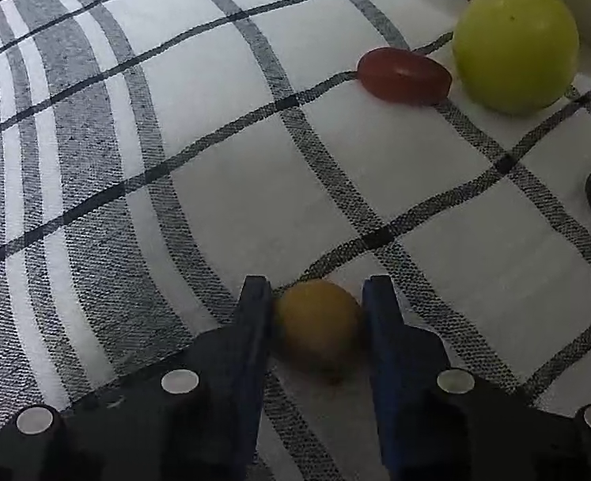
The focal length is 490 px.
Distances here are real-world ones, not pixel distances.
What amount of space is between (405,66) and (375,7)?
2.42 inches

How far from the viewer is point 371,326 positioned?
0.343ft

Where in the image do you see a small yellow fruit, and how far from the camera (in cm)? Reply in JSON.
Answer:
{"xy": [319, 326], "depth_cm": 11.2}

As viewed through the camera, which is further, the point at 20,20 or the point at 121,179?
the point at 20,20

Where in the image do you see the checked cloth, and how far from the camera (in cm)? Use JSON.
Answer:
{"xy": [133, 104], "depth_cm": 17.5}

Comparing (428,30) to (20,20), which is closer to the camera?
(428,30)

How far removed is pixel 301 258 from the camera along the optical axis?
5.52 inches

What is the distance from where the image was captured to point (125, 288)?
0.450 feet

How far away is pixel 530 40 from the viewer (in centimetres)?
13.6

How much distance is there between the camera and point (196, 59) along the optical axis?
0.187m

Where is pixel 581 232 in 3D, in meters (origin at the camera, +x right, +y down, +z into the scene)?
(0.092, 0.000, 0.138)

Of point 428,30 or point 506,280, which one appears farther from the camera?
point 428,30

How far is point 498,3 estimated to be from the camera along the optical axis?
13.9cm

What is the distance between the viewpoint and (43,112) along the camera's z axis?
0.177 m

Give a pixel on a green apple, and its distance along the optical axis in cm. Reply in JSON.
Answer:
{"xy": [517, 47], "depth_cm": 13.8}

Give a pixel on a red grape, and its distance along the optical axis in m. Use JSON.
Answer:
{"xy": [403, 77], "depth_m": 0.159}

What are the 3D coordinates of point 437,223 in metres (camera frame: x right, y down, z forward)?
(0.043, -0.005, 0.144)

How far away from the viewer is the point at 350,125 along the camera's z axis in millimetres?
164

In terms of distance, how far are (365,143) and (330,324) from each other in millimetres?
73

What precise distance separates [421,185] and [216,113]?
0.077m

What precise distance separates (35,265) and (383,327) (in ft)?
0.360
